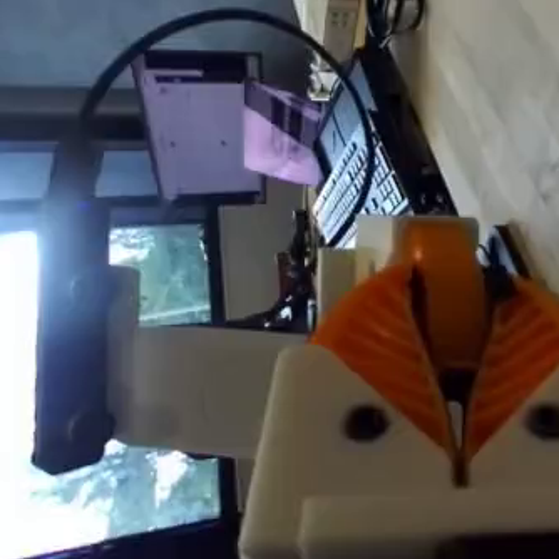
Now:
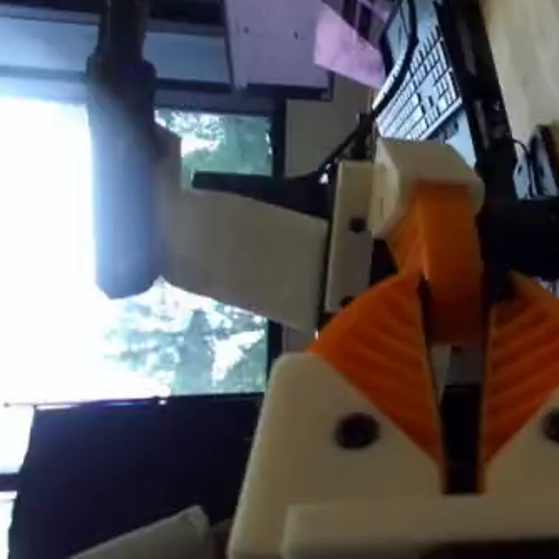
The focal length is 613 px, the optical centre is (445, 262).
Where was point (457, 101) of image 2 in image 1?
[403, 202]
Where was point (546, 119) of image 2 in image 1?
[502, 220]
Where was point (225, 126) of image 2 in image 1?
[153, 234]
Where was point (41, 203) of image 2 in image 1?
out of view
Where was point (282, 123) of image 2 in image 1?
[215, 229]
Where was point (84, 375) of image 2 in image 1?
[12, 527]
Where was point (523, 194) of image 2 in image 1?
hidden
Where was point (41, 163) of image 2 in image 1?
out of view
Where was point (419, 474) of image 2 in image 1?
on the gripper
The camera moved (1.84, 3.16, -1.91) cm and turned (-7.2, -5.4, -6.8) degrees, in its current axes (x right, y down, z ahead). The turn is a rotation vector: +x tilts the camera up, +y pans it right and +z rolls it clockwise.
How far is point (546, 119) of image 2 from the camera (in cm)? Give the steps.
Same point in image 1: (502, 220)
Lens distortion: small
Corrected for the turn = (502, 220) rotated by (7.2, 5.4, 6.8) degrees = (572, 151)
Parallax in y = 151 - 119 = 32 px
Pixels from centre = 151 - 262 = -111 px
Depth = (focal length · move down - pixels from centre · move ahead) / parallax = (613 · 3.16 - (-111) · (-1.91)) / 32 = (1937.08 - 212.01) / 32 = 1725.07 / 32 = 53.9 cm
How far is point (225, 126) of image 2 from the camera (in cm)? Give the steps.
Same point in image 1: (153, 234)
Lens distortion: small
Corrected for the turn = (153, 234) rotated by (7.2, 5.4, 6.8) degrees = (226, 128)
Parallax in y = 128 - 126 = 2 px, too small to triangulate
Depth ≈ 296.8 cm
